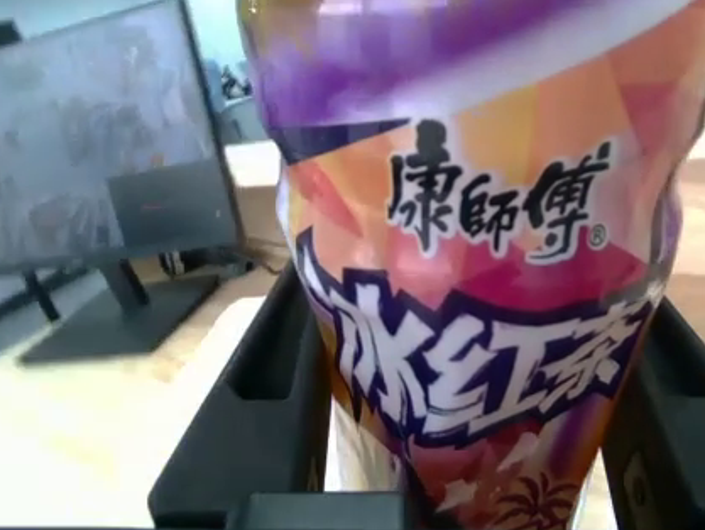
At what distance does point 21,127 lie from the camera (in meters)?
0.741

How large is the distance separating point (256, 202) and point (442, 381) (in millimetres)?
752

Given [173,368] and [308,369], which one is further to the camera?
[173,368]

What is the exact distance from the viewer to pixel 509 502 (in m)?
0.087

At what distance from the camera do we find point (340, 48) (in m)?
0.054

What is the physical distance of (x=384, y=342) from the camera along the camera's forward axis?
7.1 cm

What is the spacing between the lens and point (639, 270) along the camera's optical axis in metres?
0.064

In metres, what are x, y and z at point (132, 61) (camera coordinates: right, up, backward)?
(-0.254, 0.237, -0.666)

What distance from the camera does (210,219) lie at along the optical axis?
0.686m

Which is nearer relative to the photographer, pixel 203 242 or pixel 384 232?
pixel 384 232

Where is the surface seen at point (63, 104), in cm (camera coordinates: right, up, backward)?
(-35.3, 19.8, -71.4)

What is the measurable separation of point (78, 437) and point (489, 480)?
0.607 meters

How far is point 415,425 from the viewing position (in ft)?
0.253

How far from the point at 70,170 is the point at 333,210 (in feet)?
2.517

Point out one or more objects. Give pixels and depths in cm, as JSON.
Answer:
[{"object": "label", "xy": [487, 204], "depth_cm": 5.6}]

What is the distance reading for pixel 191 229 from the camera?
69.8 centimetres

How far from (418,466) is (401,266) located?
36mm

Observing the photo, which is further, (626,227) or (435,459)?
(435,459)
